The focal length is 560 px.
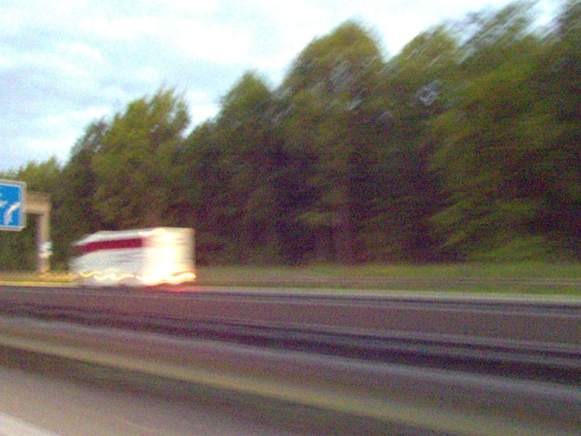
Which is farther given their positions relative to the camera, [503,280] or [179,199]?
[179,199]

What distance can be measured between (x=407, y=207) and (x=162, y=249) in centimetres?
3004

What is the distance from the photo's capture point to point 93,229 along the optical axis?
221 ft

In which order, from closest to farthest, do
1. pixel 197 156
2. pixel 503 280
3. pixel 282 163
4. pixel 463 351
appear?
pixel 463 351 → pixel 503 280 → pixel 282 163 → pixel 197 156

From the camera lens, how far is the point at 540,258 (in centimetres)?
3714

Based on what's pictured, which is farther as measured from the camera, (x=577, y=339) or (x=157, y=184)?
(x=157, y=184)

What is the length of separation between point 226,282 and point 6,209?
963 inches

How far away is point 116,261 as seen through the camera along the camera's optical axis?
3794 cm

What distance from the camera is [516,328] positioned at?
3.34 meters

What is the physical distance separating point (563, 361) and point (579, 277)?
27526 mm

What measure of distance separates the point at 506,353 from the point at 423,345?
80 centimetres

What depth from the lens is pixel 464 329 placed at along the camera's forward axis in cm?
352

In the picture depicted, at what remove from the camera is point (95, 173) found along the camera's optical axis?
64.1 m

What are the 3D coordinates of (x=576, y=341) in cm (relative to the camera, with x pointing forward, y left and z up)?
(317, -160, -67)

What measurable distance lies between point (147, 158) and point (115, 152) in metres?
3.48

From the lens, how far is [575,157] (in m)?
44.2

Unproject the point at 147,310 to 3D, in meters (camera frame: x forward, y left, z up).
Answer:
(5.61, 1.47, -0.92)

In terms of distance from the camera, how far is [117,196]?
2599 inches

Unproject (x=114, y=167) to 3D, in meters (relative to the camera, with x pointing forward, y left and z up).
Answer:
(57.39, 18.25, 5.04)

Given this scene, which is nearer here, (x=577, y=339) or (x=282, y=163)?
(x=577, y=339)

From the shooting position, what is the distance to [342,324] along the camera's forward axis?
419 centimetres

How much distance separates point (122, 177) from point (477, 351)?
2322 inches

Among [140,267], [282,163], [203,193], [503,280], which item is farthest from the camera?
[203,193]
